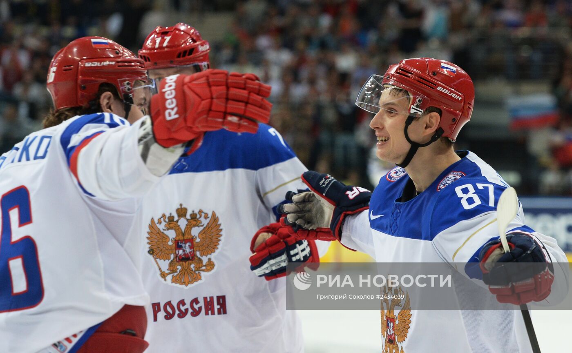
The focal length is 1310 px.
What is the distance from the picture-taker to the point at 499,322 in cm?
450

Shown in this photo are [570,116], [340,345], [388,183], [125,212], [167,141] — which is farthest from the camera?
[570,116]

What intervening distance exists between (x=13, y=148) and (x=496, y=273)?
191cm

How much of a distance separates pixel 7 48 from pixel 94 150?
20.3 m

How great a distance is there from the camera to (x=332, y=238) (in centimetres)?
572

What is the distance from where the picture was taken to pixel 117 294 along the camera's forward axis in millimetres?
4359

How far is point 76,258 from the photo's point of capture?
4203mm

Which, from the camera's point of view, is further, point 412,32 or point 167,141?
point 412,32

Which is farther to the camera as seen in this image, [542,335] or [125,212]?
[542,335]

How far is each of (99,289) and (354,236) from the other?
64.7 inches

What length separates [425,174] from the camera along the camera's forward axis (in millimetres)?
4957

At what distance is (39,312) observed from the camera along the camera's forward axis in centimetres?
416

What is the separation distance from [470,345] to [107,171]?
149 cm

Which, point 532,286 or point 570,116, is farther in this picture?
point 570,116

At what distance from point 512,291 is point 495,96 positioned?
1848 cm

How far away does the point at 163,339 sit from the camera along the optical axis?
5.73 meters

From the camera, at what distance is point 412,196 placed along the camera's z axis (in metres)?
5.15

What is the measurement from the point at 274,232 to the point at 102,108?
105 centimetres

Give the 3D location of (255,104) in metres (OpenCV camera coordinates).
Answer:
(-0.09, -0.21, 3.80)

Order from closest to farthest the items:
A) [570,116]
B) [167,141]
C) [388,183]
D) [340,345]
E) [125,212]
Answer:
1. [167,141]
2. [125,212]
3. [388,183]
4. [340,345]
5. [570,116]

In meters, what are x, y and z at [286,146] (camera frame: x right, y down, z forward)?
(0.00, -0.14, 5.96)

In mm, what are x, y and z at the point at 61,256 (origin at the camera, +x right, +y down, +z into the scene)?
(-715, 257, 4168)

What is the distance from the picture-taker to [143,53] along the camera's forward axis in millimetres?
6117
